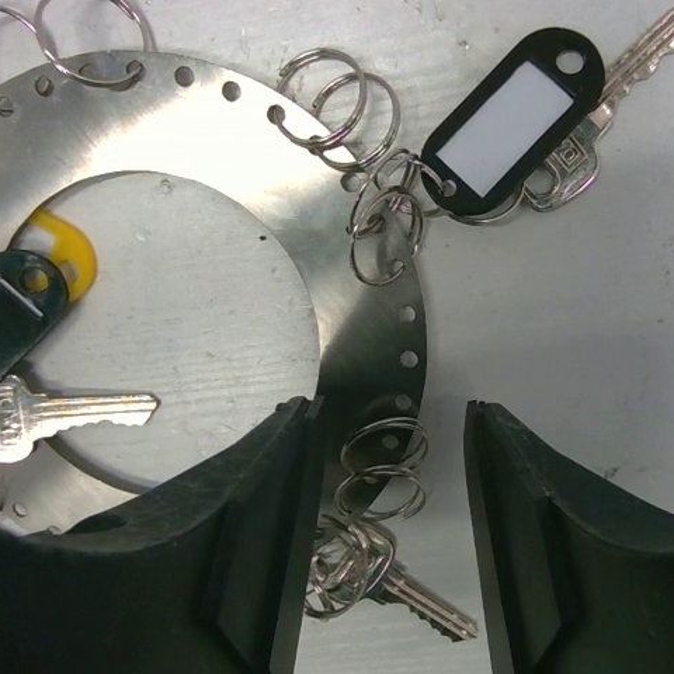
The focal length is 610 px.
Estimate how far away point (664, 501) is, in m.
0.161
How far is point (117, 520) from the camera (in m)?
0.075
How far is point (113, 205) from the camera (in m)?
0.151
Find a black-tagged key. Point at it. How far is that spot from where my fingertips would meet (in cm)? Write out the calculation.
Where the fingertips would meet: pixel (393, 411), depth ≈ 14.9 cm
Black-tagged key: pixel (535, 97), depth ≈ 13.5 cm
Ahead = object depth − fingertip depth = 13.5 − 14.9 = -1.4 cm
Right of the fingertips ≈ 3.2 cm
Down from the fingertips ≈ -7.1 cm
Distance = √(ahead² + right² + down²) = √((-1.4)² + 3.2² + (-7.1)²) = 7.9 cm
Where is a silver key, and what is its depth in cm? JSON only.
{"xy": [573, 162], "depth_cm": 14.1}
